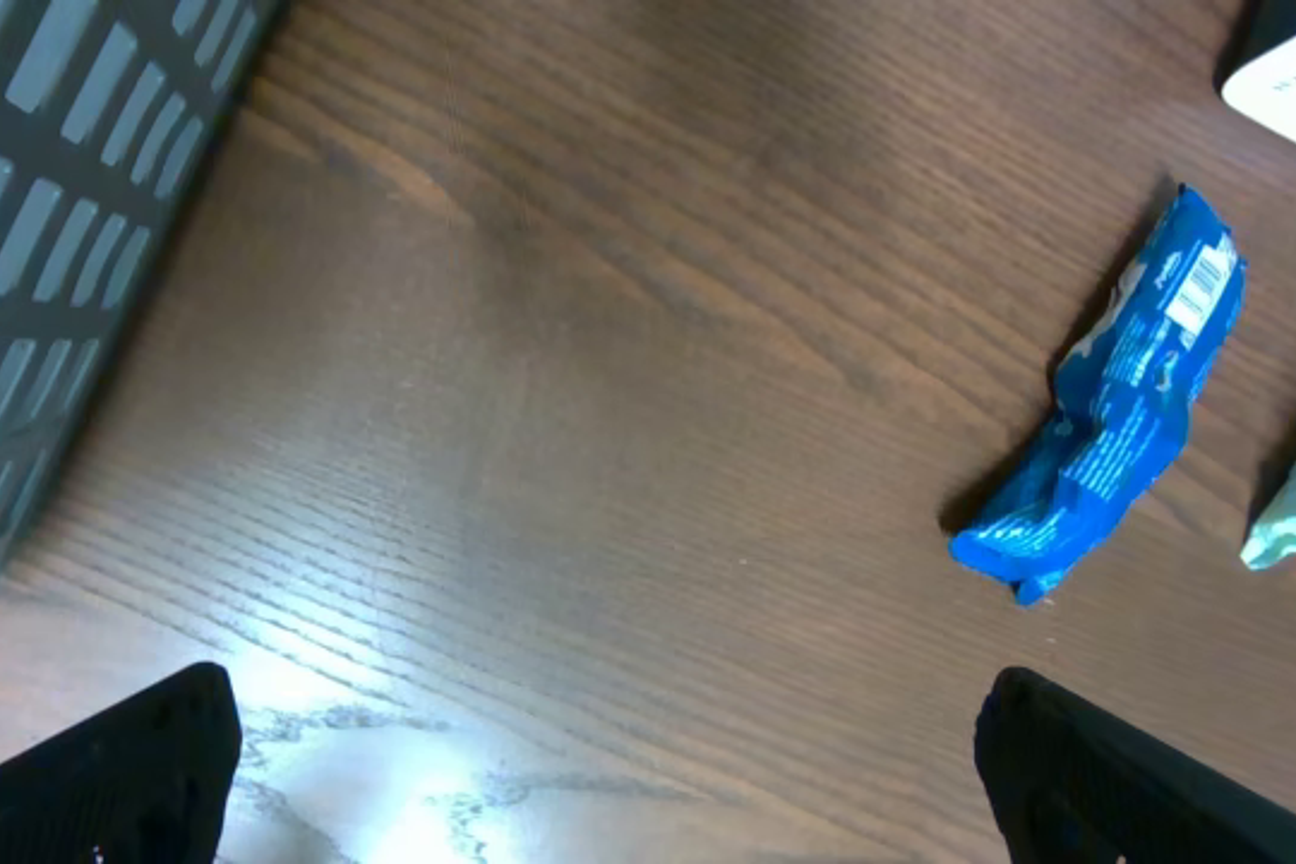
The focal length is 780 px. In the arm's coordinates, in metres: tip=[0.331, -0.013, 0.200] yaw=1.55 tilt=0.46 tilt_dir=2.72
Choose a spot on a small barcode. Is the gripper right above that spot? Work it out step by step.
Small barcode: at (1198, 298)
Spot straight below the gripper: (494, 505)
Offset right in the image ≈ 0.273 m
Offset up in the image ≈ 0.083 m
Image right, in the arm's axes = (cos(yaw), sin(yaw)) = (cos(1.55), sin(1.55)) = (0.021, 1.000)
Image up, in the arm's axes = (-sin(yaw), cos(yaw)) = (-1.000, 0.021)
Move = offset right * image right + offset up * image up = 0.273 * (0.021, 1.000) + 0.083 * (-1.000, 0.021) = (-0.077, 0.275) m
Target = tip + move = (0.331, -0.013) + (-0.077, 0.275) = (0.254, 0.262) m
Distance to move = sqrt((-0.077)^2 + 0.275^2) = 0.286 m
Lined up (within 0.02 m)? 0.286 >= 0.02, so no
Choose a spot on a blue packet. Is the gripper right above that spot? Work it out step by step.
Blue packet: at (1134, 373)
Spot straight below the gripper: (494, 505)
Offset right in the image ≈ 0.242 m
Offset up in the image ≈ 0.053 m
Image right, in the arm's axes = (cos(yaw), sin(yaw)) = (cos(1.55), sin(1.55)) = (0.021, 1.000)
Image up, in the arm's axes = (-sin(yaw), cos(yaw)) = (-1.000, 0.021)
Move = offset right * image right + offset up * image up = 0.242 * (0.021, 1.000) + 0.053 * (-1.000, 0.021) = (-0.048, 0.243) m
Target = tip + move = (0.331, -0.013) + (-0.048, 0.243) = (0.283, 0.230) m
Distance to move = sqrt((-0.048)^2 + 0.243^2) = 0.248 m
Lined up (within 0.02 m)? 0.248 >= 0.02, so no
